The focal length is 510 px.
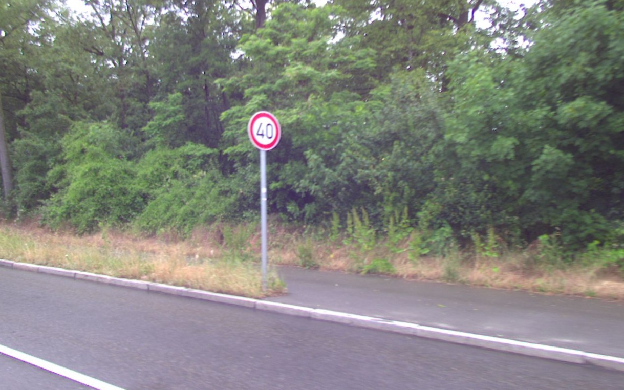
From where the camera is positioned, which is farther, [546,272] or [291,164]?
[291,164]

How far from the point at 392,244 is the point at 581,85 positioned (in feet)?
15.7

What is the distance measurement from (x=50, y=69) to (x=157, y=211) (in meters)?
12.0

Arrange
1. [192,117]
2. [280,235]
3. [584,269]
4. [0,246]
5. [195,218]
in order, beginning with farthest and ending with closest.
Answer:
1. [192,117]
2. [195,218]
3. [280,235]
4. [0,246]
5. [584,269]

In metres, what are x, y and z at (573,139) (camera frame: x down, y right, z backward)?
(-1.07, 5.11, -10.73)

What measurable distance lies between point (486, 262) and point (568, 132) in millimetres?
3133

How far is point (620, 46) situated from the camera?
968 cm

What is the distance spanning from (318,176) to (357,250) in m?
2.33

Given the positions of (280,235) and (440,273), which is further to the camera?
(280,235)

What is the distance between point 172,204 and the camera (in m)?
17.4

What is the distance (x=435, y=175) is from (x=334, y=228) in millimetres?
2774

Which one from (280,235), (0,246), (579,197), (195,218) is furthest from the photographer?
(195,218)

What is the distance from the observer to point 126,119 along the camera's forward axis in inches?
1511

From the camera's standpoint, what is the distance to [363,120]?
44.8 feet

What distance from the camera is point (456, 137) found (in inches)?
434

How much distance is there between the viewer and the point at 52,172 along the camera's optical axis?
21.0 metres

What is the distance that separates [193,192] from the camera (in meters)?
17.3

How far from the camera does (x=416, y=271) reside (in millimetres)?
10892

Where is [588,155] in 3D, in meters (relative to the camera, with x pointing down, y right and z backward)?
(-0.79, 5.54, -11.04)

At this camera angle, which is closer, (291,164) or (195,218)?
(291,164)

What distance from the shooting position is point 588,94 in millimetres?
12035

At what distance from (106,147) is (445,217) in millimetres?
14155

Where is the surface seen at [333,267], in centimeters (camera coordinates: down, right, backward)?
(160, 45, -1171)
